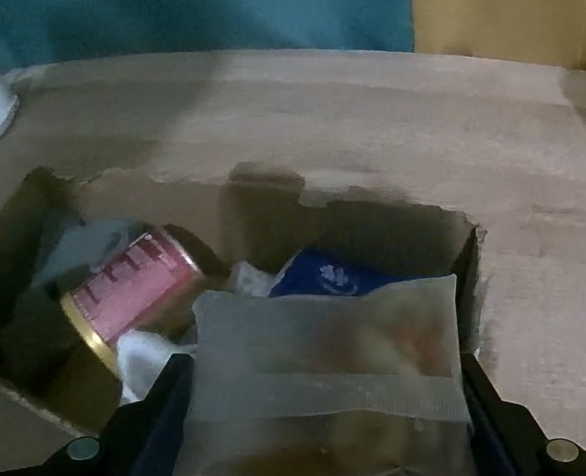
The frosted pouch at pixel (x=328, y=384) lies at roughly 9.8 centimetres from the camera.
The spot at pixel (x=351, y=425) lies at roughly 9.4 centimetres from the camera.
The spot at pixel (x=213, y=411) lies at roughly 9.8 centimetres from the camera.
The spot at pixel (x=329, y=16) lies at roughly 40.4 centimetres from the camera.
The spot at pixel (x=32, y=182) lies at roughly 24.9 centimetres from the camera.
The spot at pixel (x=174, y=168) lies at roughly 33.9 centimetres from the camera.
